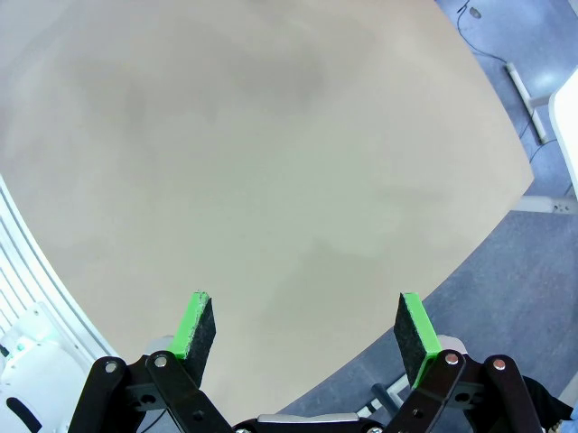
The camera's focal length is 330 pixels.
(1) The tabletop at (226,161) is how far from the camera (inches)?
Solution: 12.9
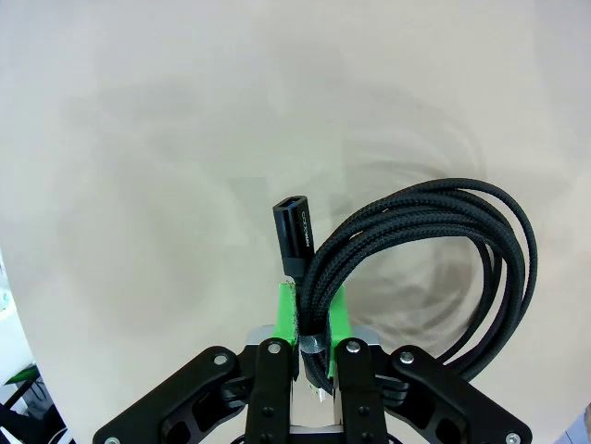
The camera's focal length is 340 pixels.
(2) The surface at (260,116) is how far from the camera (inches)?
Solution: 6.4
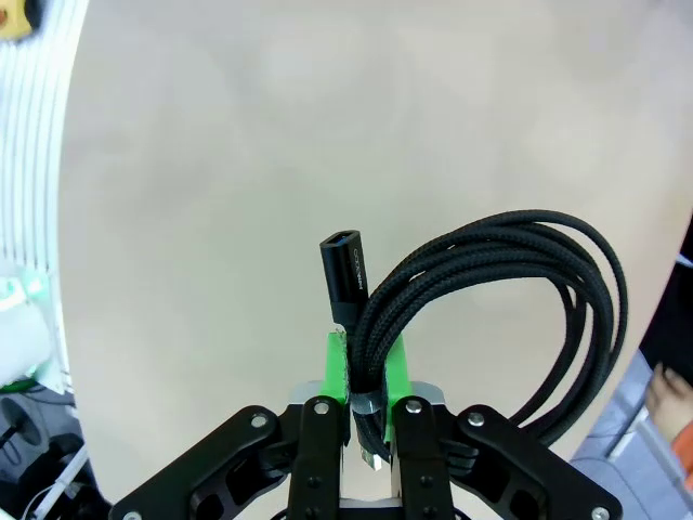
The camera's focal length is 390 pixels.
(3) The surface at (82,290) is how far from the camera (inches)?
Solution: 13.1
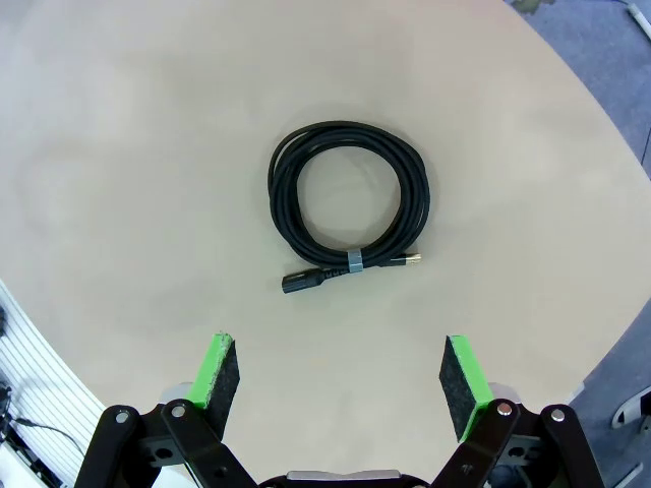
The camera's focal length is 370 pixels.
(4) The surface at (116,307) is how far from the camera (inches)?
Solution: 13.0
